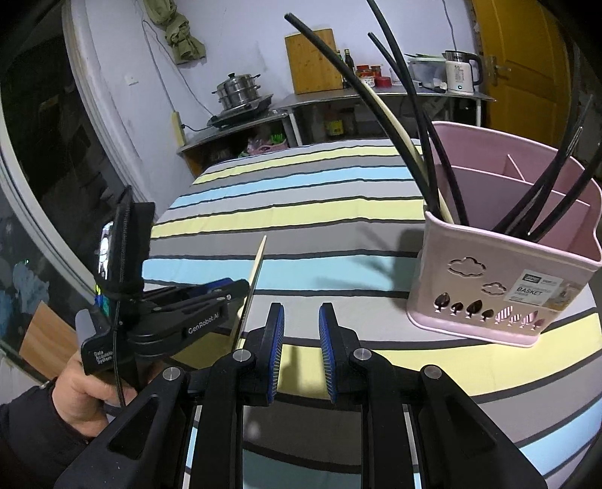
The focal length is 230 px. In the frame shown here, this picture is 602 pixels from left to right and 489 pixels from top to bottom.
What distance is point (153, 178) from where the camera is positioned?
1087 millimetres

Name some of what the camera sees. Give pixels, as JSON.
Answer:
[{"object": "pink basket", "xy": [500, 293]}]

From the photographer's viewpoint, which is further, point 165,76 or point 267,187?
point 165,76

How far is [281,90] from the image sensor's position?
1.285 metres

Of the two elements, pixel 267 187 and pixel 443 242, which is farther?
pixel 267 187

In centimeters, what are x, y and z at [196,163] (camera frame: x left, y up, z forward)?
(67.4, 58.1, 134.2)

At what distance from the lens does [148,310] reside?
12.8 cm

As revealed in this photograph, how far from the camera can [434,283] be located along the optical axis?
0.136m

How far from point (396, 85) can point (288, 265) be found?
1.382 metres

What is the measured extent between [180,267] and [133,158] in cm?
109.9

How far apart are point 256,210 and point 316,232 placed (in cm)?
12.5

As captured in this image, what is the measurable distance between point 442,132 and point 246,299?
244 mm

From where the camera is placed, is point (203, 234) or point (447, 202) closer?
point (447, 202)

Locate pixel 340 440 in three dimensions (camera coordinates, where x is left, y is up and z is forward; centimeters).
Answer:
(-3.0, -13.6, 12.4)

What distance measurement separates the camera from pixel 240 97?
1.085m

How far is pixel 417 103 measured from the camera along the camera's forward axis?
0.090 meters

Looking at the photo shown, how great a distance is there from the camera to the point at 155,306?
0.138 m

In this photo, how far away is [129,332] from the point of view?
0.107 m
